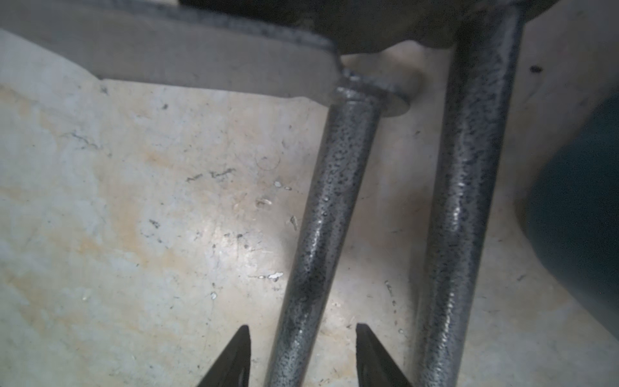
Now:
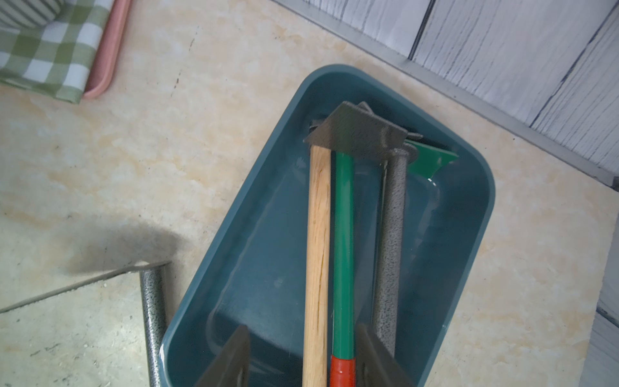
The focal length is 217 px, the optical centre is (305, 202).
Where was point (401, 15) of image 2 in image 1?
out of view
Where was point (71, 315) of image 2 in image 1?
[249, 125]
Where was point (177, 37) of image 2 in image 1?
out of view
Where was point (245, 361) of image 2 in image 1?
on the gripper
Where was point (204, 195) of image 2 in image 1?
out of view
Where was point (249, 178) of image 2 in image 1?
out of view
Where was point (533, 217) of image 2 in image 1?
out of view
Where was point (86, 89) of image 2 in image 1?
out of view
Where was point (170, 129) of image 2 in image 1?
out of view
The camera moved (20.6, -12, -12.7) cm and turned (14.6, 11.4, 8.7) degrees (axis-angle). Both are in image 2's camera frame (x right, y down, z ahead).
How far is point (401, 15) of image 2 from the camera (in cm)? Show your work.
Match in image 1: out of view, so can't triangulate
Depth ≈ 28.8 cm
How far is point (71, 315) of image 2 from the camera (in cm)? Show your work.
Match in image 1: (249, 125)
Lens distortion: small, but non-square pixels can throw off triangulation
Depth ≈ 24.2 cm
